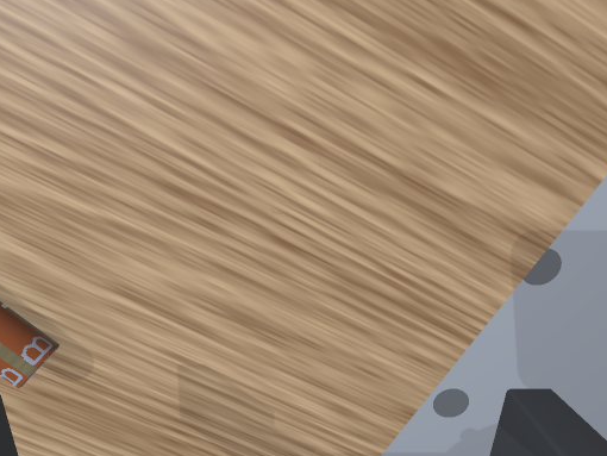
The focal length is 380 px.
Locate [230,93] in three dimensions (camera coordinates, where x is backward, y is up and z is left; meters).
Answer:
(-0.091, 0.032, 0.018)

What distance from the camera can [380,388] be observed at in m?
0.12

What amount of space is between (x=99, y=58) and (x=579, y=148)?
0.12m

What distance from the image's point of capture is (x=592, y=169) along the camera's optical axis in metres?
0.10

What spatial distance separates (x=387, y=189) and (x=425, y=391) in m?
0.07

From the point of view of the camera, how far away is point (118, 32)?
86 mm

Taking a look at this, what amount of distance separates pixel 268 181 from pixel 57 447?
11.3 cm

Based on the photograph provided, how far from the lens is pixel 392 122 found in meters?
0.10

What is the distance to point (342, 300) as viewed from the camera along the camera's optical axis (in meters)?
0.11

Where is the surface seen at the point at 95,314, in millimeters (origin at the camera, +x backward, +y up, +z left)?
(-106, -25, 60)

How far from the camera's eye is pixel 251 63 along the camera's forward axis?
0.09 metres

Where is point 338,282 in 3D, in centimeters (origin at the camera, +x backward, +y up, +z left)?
(-10.8, -1.5, -1.0)

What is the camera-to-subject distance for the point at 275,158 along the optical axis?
0.316 ft

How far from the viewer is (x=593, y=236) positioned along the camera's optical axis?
0.11m

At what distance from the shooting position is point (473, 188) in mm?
102

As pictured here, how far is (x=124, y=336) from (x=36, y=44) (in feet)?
0.26
